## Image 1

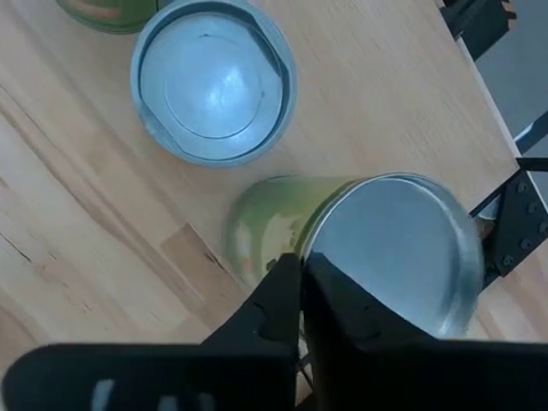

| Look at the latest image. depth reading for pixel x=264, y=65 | 15 centimeters |
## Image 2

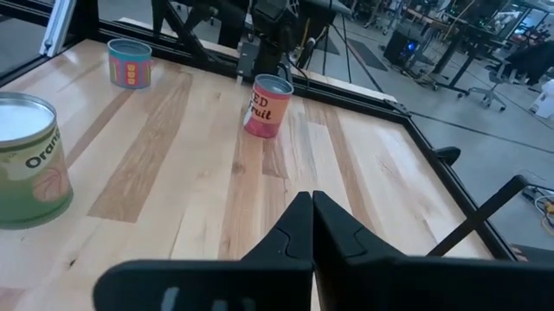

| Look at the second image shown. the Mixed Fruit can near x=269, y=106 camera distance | 43 centimeters |
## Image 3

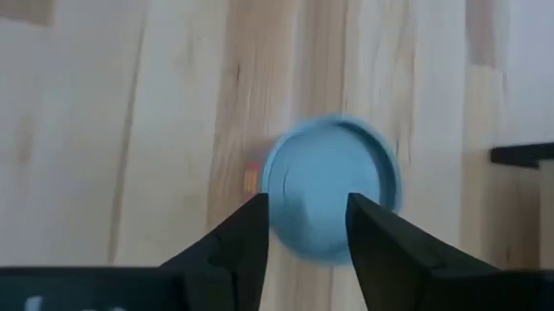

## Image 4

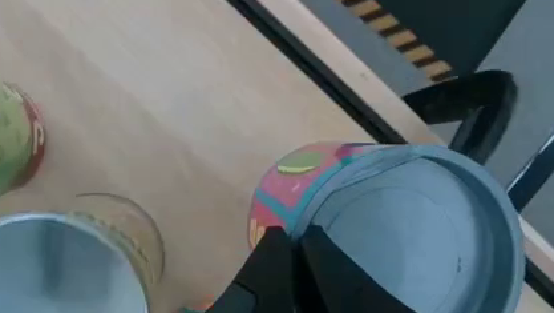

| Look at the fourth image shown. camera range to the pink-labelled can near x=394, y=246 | 13 centimeters |
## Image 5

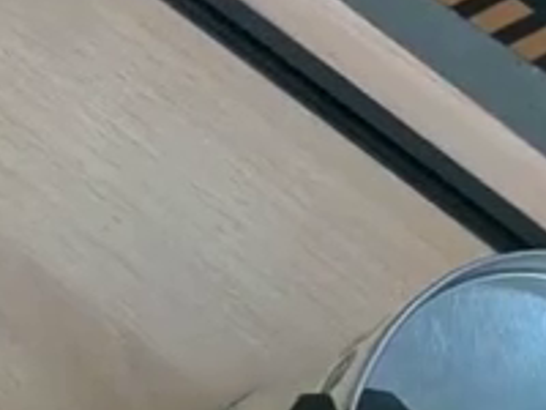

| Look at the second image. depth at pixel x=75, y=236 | 25 centimeters |
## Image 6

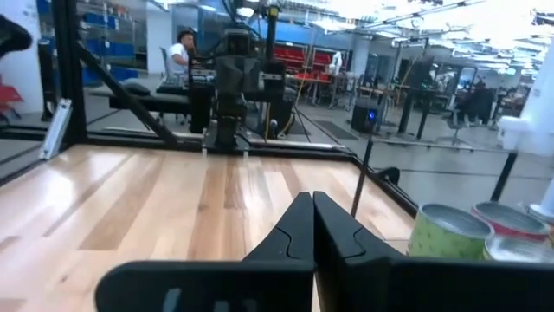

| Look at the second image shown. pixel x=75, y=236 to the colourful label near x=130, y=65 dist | 29 centimeters |
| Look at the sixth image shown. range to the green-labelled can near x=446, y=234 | 25 centimeters |
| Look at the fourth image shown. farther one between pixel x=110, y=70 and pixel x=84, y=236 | pixel x=110, y=70 |
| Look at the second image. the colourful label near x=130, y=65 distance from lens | 44 centimeters |
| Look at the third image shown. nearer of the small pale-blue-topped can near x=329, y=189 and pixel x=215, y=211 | the small pale-blue-topped can near x=329, y=189 |
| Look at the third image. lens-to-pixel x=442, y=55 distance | 22 centimeters |
